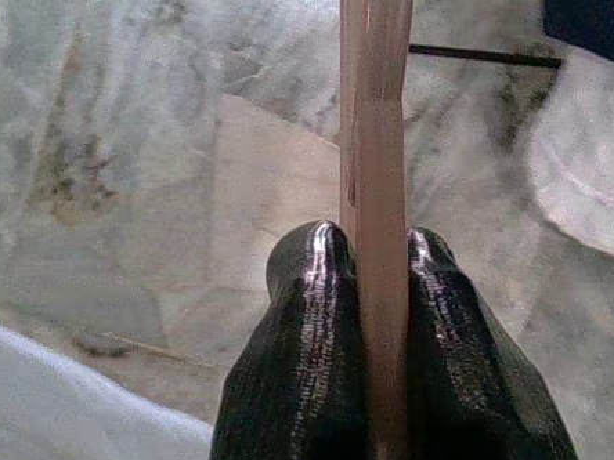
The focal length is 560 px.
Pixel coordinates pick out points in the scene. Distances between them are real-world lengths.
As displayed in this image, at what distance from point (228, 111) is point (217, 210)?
8.12 inches

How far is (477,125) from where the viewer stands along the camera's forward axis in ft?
3.109

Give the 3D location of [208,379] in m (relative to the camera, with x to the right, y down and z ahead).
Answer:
(-0.129, 0.197, 0.740)

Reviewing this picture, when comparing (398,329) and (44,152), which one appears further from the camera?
(44,152)

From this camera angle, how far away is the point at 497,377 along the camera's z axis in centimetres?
6.0

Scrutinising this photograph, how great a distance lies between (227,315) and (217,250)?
104mm

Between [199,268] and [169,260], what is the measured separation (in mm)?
48

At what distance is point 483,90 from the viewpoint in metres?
0.992

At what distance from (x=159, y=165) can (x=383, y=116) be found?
88.2 centimetres

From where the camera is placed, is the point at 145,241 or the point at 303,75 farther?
the point at 303,75

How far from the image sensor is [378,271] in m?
0.071

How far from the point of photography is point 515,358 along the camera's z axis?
2.55 inches

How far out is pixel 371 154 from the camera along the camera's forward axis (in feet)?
0.250

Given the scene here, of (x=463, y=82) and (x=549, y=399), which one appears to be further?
(x=463, y=82)

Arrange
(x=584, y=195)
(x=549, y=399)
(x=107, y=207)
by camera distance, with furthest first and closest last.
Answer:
(x=107, y=207)
(x=584, y=195)
(x=549, y=399)

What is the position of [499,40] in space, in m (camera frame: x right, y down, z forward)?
(0.370, -0.362, 1.069)

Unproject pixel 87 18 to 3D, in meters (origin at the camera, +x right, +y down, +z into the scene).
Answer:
(-0.433, -0.418, 1.124)

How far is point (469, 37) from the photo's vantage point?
1073mm

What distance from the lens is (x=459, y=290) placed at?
0.232 feet

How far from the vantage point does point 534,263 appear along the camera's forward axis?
2.629 ft

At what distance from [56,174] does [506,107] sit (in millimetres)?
764

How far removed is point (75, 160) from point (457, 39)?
2.382ft

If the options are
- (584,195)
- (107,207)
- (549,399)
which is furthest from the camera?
(107,207)
